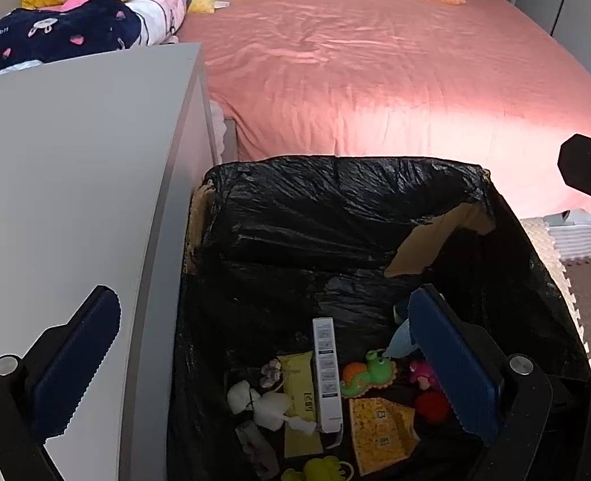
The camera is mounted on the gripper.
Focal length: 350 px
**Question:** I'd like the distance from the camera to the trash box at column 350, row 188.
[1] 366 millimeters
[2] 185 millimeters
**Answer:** 1

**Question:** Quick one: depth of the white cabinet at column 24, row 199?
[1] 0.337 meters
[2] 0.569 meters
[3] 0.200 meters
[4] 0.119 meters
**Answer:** 3

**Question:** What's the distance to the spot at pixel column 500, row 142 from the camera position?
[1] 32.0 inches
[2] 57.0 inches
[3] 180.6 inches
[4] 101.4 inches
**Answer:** 1

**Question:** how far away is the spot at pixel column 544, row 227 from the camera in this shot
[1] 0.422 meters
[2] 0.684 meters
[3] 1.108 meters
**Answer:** 3

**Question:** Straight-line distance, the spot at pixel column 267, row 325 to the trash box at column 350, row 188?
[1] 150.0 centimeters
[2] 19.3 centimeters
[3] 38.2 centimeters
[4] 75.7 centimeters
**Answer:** 2

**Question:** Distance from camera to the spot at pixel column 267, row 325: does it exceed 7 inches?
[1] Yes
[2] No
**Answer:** 1

